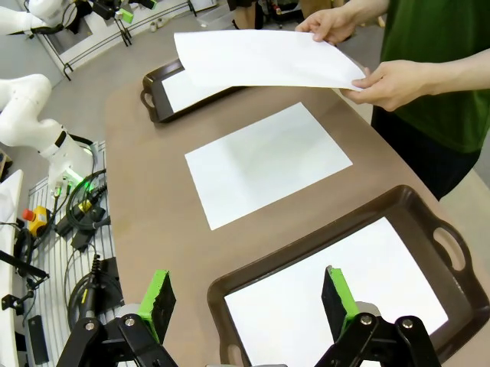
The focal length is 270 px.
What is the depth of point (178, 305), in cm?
42.6
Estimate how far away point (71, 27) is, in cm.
320.3
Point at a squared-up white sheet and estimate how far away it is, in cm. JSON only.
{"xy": [274, 157], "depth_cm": 54.4}
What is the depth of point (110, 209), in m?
0.572
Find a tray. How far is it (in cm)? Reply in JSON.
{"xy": [460, 293], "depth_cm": 31.8}
